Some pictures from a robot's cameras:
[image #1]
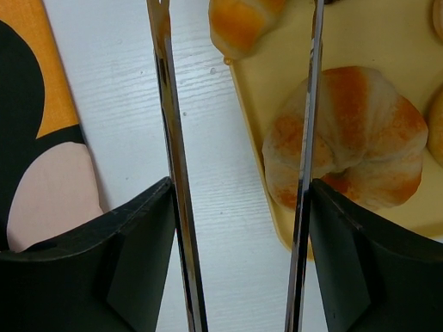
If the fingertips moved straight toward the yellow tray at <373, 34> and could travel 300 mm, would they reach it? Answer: yes
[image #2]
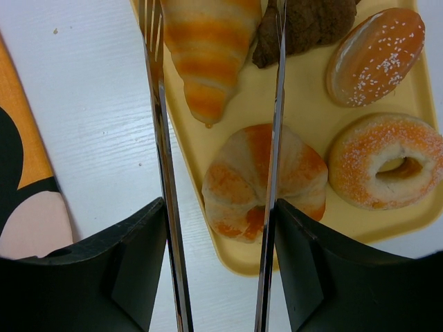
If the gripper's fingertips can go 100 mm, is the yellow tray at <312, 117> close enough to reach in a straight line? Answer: no
